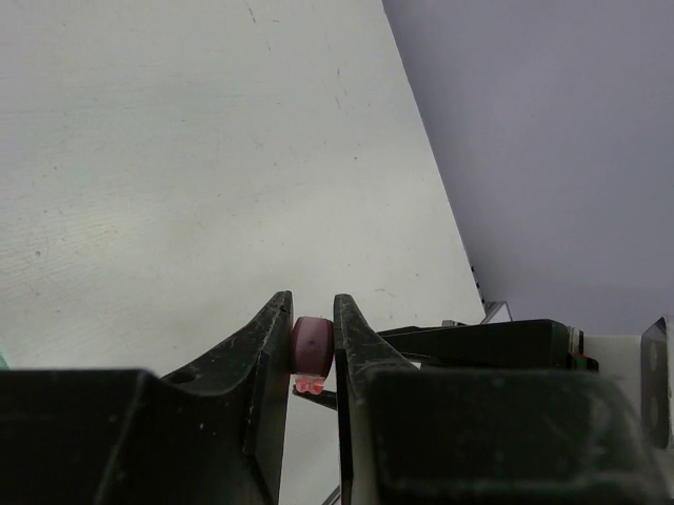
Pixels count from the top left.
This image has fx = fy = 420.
1. Farther one, the spot at pixel 397,59 or the spot at pixel 105,226?
spot at pixel 397,59
2. What is the depth value of the spot at pixel 68,101, in centimeters? Just the number.
28.6
3. How far does the camera sit from the spot at pixel 489,158, in centimeters? Just the number.
64.7
4. Camera distance of the spot at pixel 516,351, in centimeters? Just the number.
17.6
5. How far is the spot at pixel 269,172 from where the picture was taken, in centimeters? Just the number.
40.3
6. depth from camera for the spot at pixel 274,278
Give it in centimeters. Just the number.
38.8
7. So how far is the spot at pixel 274,278 from the spot at pixel 489,158, in centimeters? Just the number.
43.5
